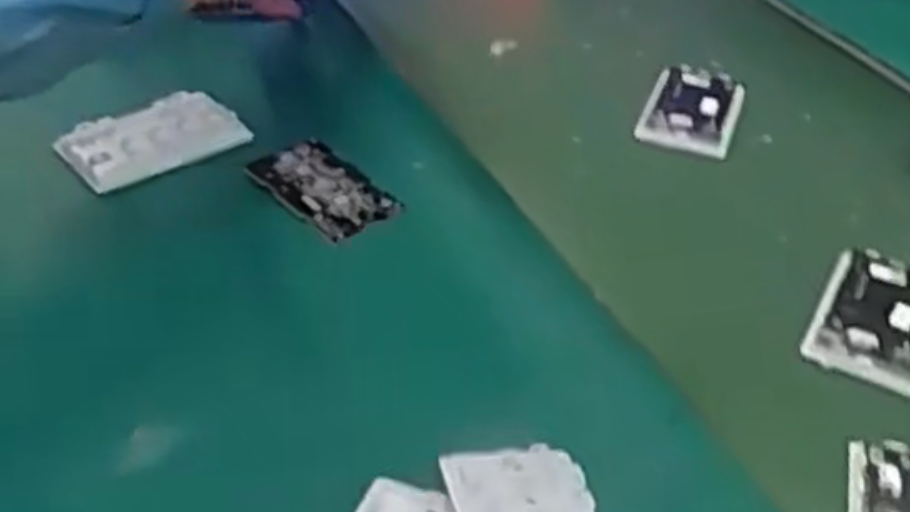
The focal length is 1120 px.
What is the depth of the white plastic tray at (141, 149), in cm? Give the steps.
Endpoints: (70, 169), (233, 111)
Actual size ≈ 11.2 cm
Size in the image = √((233 - 70)² + (169 - 111)²) = 173 px
Depth = focal length × actual size / size in the image = 1120 × 11.2 / 173 = 72.5 cm
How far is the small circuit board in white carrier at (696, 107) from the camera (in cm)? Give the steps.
Endpoints: (647, 98), (738, 122)
Actual size ≈ 7.2 cm
Size in the image = √((738 - 647)² + (122 - 98)²) = 94 px
Depth = focal length × actual size / size in the image = 1120 × 7.2 / 94 = 85.8 cm
